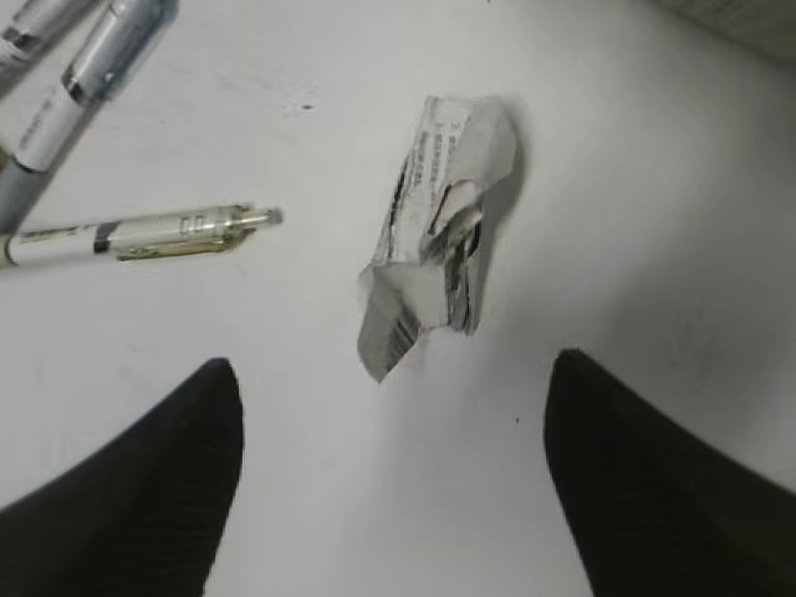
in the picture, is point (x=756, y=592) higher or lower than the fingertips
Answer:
Lower.
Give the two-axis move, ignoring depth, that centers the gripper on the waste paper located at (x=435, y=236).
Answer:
Right: 1.3 cm, up: 1.2 cm.
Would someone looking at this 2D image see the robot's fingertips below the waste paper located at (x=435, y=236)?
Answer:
Yes.
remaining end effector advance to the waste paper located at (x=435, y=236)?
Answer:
6.2 cm.
